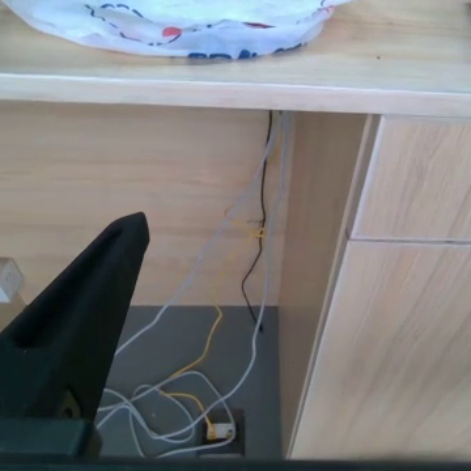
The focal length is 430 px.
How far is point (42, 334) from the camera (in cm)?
8.4
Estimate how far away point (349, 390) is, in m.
0.62
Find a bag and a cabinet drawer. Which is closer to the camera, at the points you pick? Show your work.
Bag: at (189, 28), depth ≈ 29.1 cm
Cabinet drawer: at (457, 170), depth ≈ 34.7 cm
Comparison: 29.1 < 34.7
Closer to the camera: bag
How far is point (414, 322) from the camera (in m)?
0.49
